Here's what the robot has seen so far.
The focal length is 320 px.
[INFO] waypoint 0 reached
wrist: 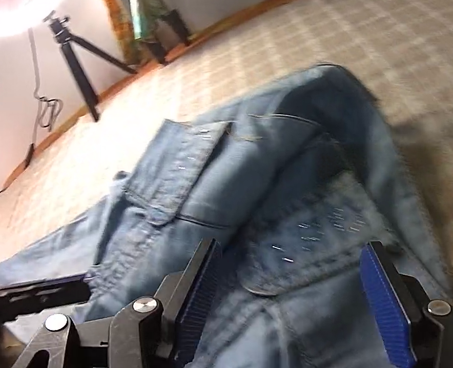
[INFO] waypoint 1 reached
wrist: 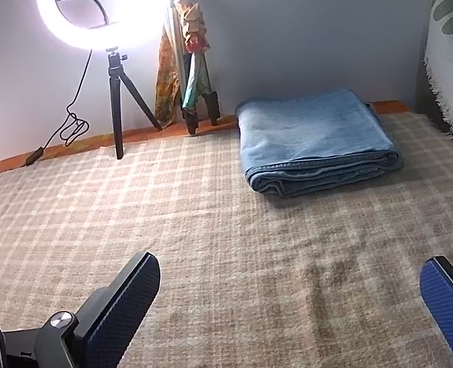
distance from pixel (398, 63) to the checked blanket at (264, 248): 21.1 in.
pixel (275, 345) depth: 10.2 in.
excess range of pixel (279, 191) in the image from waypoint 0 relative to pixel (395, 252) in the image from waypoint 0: 1.8 in.
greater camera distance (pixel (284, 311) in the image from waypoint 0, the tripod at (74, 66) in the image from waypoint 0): The tripod at (74, 66) in the image from waypoint 0.
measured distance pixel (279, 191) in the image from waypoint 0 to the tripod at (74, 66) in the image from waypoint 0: 18.8 in.
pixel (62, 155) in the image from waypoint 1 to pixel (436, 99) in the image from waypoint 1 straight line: 32.4 in.
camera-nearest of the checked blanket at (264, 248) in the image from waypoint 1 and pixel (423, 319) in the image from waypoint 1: Pixel (423, 319) in the image from waypoint 1.
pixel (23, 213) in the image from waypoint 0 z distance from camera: 19.3 in.
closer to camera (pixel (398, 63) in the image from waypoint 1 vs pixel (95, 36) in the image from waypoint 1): Pixel (95, 36) in the image from waypoint 1.
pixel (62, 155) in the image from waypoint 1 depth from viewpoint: 26.1 in.
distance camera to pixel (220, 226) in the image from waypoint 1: 16.1 in.
